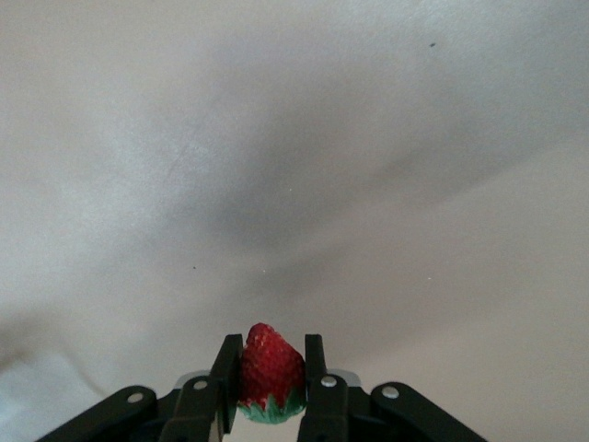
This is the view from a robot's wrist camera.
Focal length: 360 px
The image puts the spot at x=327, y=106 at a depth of 21.8 cm.
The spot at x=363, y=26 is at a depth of 19.5 cm.
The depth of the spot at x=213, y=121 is 23.3 cm.
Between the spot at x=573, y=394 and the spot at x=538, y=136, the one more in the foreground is the spot at x=538, y=136.
